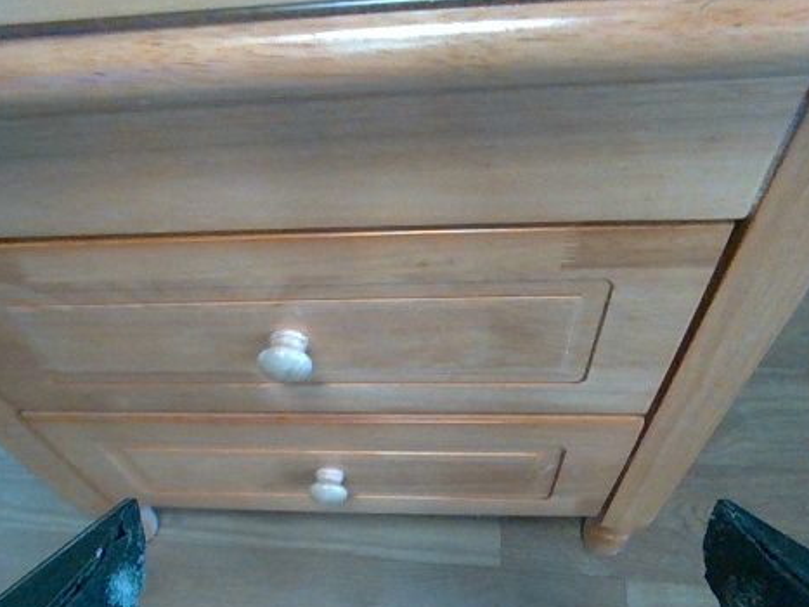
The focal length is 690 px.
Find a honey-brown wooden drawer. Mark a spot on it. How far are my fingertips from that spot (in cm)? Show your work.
Where the fingertips would meet: at (408, 517), depth ≈ 10.0 cm
Honey-brown wooden drawer: at (236, 462), depth ≈ 45.7 cm
Ahead = object depth - fingertip depth = 45.7 - 10.0 = 35.7 cm
Right of the fingertips ≈ -8.6 cm
Down from the fingertips ≈ 4.3 cm
Distance = √(ahead² + right² + down²) = √(35.7² + (-8.6)² + 4.3²) = 37.0 cm
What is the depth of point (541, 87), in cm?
20.3
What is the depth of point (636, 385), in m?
0.346
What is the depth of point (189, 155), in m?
0.239
